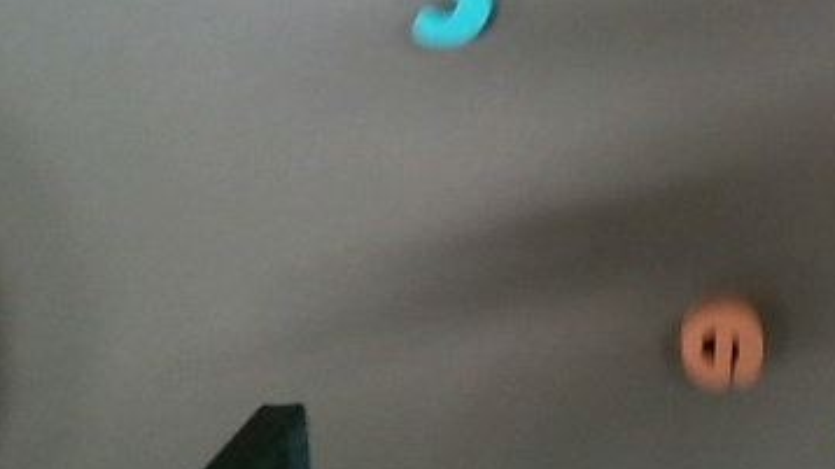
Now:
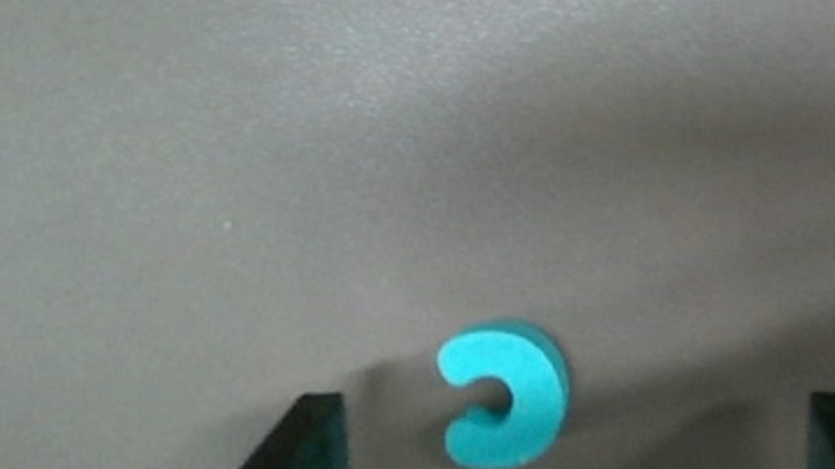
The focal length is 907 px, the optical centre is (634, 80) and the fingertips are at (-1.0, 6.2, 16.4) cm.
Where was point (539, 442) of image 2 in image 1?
[472, 31]
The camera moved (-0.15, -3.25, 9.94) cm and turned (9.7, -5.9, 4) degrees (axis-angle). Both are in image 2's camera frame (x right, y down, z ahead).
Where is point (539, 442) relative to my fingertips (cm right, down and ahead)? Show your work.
Match in image 1: (472, 31)
Lens distortion: small
With the camera's turn undone = (472, 31) rotated by (-9.7, 5.9, -4) degrees = (569, 193)
Shift in y = 193 - 442 = -249 px
Pixels from centre = 193 - 80 = 113 px
Depth = (focal length * move down - pixels from centre * move ahead) / shift = (907 * (-3.25) - 113 * 9.94) / (-249) = (-2947.75 - 1123.22) / (-249) = -4070.97 / (-249) = 16.3 cm
Right of the camera = (x - centre x) * depth / focal length = (539 - 634) * 16.3 / 907 = -1.7 cm
Down from the camera = (y - centre y) * depth / focal length = (442 - 80) * 16.3 / 907 = 6.5 cm
From the fingertips = (right, down, depth) - fingertips = (-1.7, 6.5, 16.3) - (-1.0, 6.2, 16.4) = (-0.7, 0.3, -0.1) cm
Between the fingers? yes
